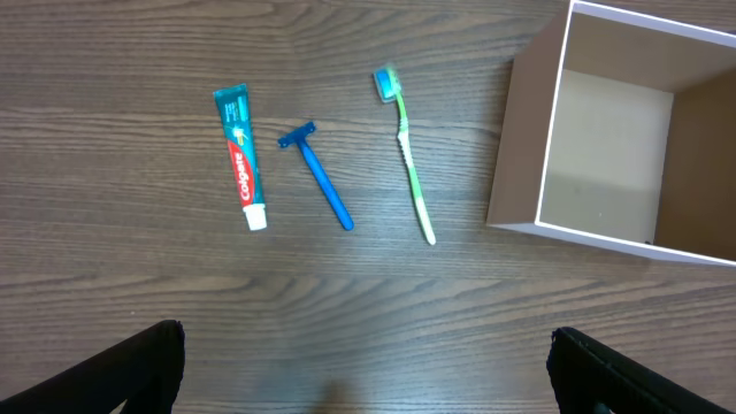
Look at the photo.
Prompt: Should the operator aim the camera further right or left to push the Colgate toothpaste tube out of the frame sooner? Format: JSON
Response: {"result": "right"}

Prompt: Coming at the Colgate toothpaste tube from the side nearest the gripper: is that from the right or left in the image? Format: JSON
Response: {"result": "right"}

